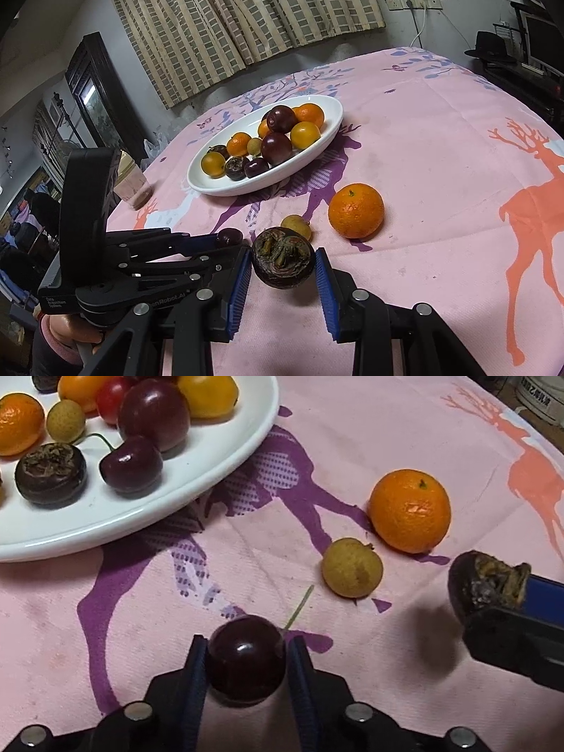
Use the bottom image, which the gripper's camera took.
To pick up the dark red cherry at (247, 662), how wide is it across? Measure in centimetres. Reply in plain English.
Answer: 2.5 centimetres or so.
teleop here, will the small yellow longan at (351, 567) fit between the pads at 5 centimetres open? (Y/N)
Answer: Y
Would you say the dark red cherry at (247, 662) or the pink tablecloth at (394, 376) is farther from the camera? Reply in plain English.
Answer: That's the pink tablecloth.
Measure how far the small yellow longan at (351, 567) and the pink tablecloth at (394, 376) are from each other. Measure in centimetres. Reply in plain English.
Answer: 27.0 centimetres or so.
